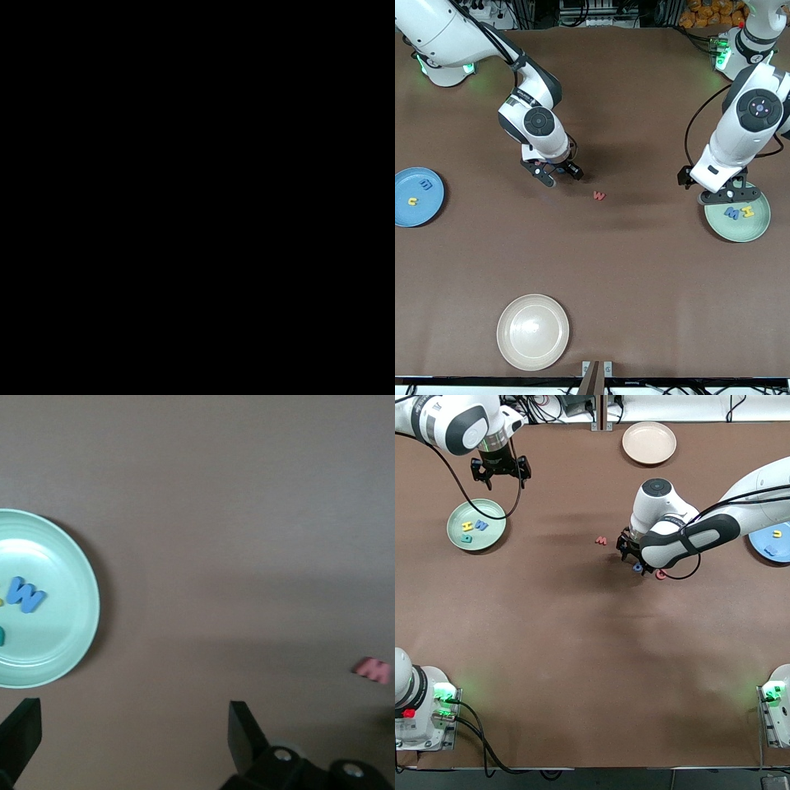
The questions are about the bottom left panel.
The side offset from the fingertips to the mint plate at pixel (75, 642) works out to 3.2 inches to the left.
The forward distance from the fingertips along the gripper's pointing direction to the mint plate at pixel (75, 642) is 7.9 inches.
